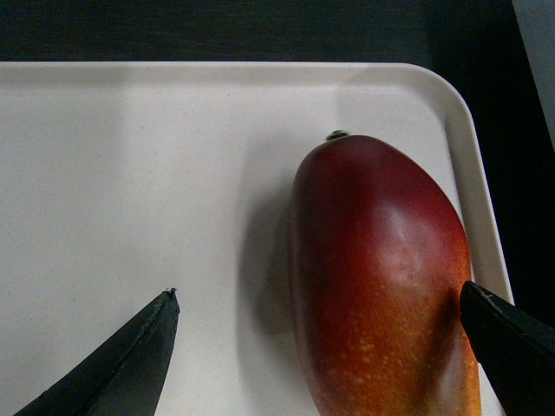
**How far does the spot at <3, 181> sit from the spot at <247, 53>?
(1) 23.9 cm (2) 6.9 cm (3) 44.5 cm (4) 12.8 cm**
4

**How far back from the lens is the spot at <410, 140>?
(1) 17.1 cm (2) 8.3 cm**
1

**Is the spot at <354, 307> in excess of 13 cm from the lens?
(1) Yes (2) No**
2

